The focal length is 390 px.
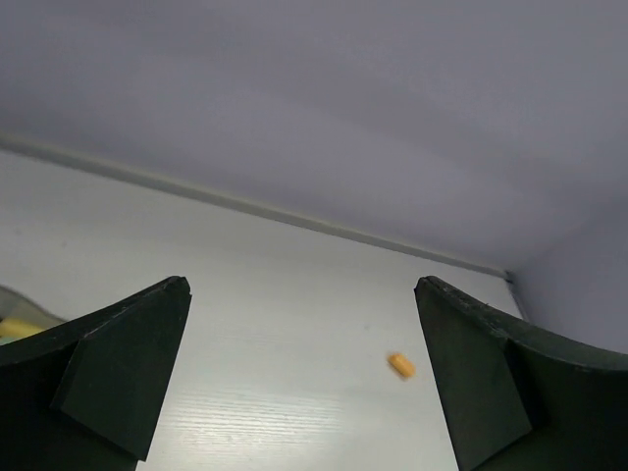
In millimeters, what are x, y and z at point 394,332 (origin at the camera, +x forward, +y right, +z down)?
(679, 138, 161)

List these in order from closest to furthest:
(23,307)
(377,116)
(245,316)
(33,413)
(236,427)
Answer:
(33,413) < (23,307) < (236,427) < (245,316) < (377,116)

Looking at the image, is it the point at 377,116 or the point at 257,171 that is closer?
the point at 377,116

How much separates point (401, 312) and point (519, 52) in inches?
18.04

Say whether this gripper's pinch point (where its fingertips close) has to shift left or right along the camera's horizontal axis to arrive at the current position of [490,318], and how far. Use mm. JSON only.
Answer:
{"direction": "right", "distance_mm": 50}

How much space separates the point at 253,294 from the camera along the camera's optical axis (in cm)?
58.6

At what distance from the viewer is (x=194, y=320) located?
0.517 metres

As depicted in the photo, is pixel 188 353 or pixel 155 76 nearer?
pixel 188 353

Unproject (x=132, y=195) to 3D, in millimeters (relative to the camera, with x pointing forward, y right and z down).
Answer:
(592, -285, -70)

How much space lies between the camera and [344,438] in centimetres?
51.7

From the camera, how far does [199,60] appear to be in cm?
51.6

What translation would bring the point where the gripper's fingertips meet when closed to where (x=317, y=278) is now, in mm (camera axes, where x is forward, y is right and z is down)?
(520, 7, 48)

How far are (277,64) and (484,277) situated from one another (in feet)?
2.274

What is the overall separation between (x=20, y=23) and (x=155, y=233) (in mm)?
300

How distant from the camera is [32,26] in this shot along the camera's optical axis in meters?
0.467

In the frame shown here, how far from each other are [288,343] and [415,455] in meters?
0.244

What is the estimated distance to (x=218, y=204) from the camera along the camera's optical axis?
0.670m

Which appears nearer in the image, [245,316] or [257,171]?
[245,316]

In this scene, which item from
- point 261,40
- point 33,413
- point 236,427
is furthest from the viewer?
point 261,40

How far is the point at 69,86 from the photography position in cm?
52.8

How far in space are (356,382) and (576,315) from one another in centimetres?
58.6

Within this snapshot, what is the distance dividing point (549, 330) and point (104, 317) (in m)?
1.014

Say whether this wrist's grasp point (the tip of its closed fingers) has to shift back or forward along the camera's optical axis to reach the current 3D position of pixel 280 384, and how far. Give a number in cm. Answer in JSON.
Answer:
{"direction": "forward", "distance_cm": 37.0}

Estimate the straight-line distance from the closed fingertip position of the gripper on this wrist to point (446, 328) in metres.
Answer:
0.057

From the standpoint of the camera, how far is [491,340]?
0.087 m

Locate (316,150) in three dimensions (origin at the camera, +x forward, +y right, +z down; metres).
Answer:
(0.650, -0.001, -0.153)

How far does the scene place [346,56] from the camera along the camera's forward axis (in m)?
0.528
